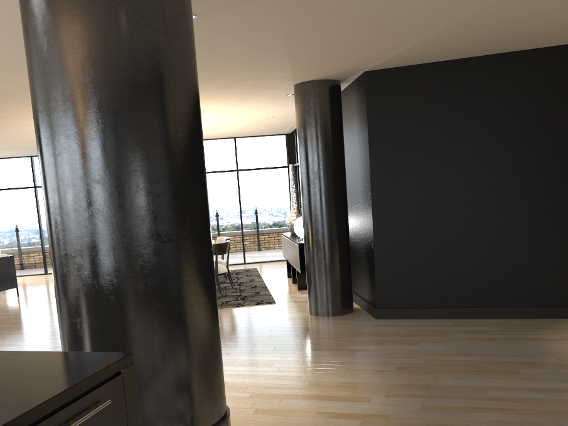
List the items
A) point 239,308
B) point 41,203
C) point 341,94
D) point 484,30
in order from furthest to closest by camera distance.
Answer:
1. point 41,203
2. point 239,308
3. point 341,94
4. point 484,30

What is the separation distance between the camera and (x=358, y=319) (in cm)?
630

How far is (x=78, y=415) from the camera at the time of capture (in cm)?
135

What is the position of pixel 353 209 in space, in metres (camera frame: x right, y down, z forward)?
(0.87, -0.03, 7.07)

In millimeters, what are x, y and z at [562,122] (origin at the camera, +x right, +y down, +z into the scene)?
(2761, -894, 5646)

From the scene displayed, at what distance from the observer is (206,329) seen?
9.97 feet

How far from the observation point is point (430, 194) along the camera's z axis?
237 inches

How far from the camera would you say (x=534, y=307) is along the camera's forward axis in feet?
19.0

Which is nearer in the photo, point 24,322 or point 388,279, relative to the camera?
point 388,279

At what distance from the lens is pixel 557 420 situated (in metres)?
3.33

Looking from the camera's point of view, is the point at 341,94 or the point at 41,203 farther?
the point at 41,203

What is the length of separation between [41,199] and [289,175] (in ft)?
18.9

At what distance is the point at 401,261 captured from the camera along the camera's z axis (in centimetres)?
613

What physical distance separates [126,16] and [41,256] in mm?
11298

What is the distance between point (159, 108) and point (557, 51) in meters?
4.43

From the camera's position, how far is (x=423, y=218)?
605cm

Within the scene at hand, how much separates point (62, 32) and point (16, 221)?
11272 mm

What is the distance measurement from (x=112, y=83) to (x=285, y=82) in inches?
152

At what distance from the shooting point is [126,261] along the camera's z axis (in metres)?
2.77

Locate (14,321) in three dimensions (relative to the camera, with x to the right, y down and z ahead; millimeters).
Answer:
(-3734, 1502, 7513)

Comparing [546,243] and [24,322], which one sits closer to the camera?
[546,243]

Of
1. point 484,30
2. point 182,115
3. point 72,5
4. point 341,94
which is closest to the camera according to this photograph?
point 72,5

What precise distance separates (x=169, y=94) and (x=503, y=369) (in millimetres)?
3263
